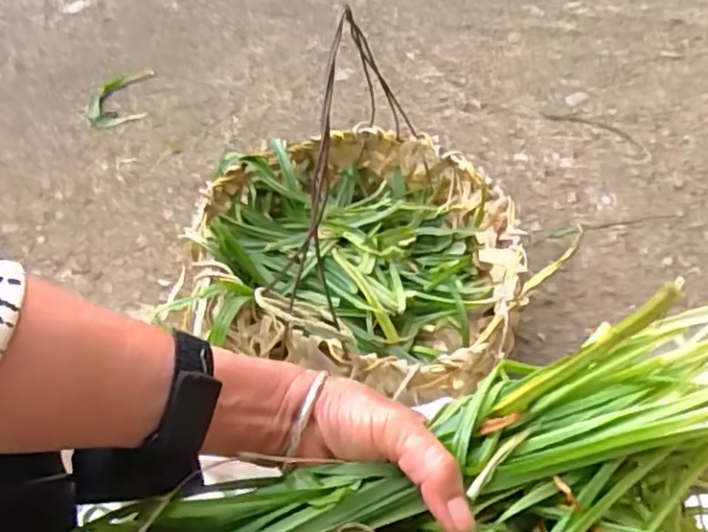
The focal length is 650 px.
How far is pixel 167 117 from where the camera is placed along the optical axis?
1223mm

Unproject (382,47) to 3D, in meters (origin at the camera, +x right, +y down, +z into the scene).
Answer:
(0.061, -0.465, 1.384)

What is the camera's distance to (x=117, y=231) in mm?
1006

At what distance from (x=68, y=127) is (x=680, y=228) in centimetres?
107.1

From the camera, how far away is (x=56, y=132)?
120.2 centimetres

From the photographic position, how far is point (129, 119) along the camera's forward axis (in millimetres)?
1196

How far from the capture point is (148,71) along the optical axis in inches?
52.17

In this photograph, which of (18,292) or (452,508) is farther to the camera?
(452,508)

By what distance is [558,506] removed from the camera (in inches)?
12.90

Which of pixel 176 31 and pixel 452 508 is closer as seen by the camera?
pixel 452 508

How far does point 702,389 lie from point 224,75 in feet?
3.77

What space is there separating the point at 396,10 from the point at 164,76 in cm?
60.4

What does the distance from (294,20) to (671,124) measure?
0.83 metres

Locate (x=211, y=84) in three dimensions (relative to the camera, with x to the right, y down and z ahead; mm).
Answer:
(-284, -361, 1285)

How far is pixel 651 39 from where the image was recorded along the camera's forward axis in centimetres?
140.1

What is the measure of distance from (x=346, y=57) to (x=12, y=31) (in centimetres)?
82.4

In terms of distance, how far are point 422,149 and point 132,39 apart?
0.87 metres

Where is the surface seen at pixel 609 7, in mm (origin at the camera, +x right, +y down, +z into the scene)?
(592, -599, 1526)

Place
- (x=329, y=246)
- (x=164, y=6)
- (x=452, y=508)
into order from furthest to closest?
(x=164, y=6), (x=329, y=246), (x=452, y=508)

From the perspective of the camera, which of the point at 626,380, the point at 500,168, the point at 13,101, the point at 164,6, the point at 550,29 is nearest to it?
the point at 626,380

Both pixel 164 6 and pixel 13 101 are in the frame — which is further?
pixel 164 6

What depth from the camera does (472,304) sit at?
2.730 feet

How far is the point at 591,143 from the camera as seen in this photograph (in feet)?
3.76
